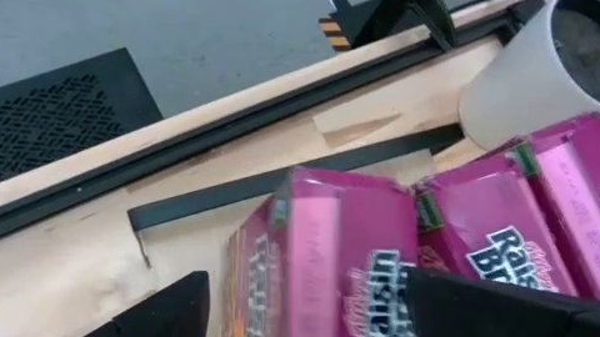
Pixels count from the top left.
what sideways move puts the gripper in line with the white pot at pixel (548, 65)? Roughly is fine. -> Lining my fingers up with the white pot at pixel (548, 65) takes a sideways move of 25 cm right.
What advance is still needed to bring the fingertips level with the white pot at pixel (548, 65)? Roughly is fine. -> The white pot at pixel (548, 65) lies ahead of the gripper tips, along the gripper axis, by 30 cm.
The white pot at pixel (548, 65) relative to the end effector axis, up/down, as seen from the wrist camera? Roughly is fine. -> In end-effector coordinates, the vertical delta from the gripper's pointing axis to the white pot at pixel (548, 65) is 6 cm up.
